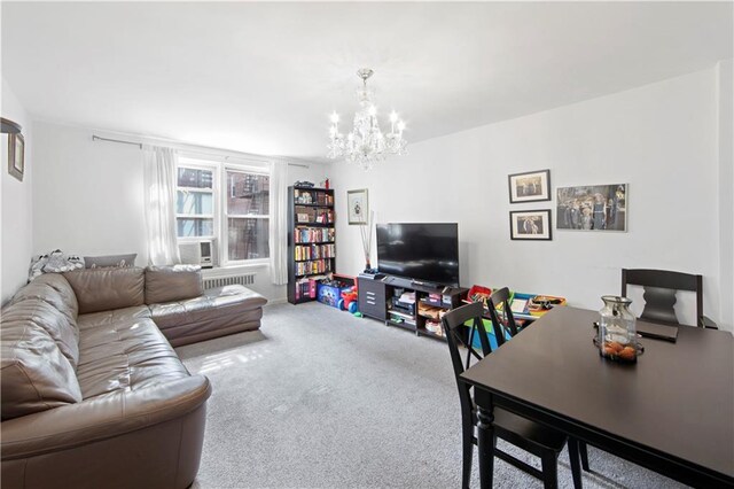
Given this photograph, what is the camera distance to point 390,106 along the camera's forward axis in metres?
2.97

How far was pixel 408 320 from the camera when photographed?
3938 mm

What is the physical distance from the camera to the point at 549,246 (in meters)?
3.17

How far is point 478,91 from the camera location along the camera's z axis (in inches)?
106

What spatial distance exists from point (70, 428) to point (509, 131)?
398 cm

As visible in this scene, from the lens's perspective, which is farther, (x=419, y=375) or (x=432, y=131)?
(x=432, y=131)

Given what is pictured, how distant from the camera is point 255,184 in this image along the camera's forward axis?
17.1ft

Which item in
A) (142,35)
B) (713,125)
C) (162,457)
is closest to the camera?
(162,457)

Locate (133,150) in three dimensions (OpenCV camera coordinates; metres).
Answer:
(-2.96, -1.19, 3.95)

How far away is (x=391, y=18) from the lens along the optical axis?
173 centimetres

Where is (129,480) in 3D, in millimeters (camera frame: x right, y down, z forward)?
(-999, 989, 1307)

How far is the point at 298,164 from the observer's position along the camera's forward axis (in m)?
5.43

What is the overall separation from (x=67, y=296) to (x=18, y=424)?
7.11 feet

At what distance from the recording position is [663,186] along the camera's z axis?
2.54 meters

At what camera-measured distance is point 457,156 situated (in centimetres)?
387

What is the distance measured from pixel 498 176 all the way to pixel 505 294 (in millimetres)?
1873

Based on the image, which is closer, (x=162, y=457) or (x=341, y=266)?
(x=162, y=457)

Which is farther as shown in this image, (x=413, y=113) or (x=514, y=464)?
(x=413, y=113)

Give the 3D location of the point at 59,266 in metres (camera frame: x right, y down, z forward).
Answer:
(-3.21, 0.23, 3.25)

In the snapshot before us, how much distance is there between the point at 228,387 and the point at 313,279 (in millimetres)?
2868

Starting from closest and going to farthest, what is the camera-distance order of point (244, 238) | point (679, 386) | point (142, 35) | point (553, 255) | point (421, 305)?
1. point (679, 386)
2. point (142, 35)
3. point (553, 255)
4. point (421, 305)
5. point (244, 238)

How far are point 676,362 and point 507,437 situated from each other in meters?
0.79

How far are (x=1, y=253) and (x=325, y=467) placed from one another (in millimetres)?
2776
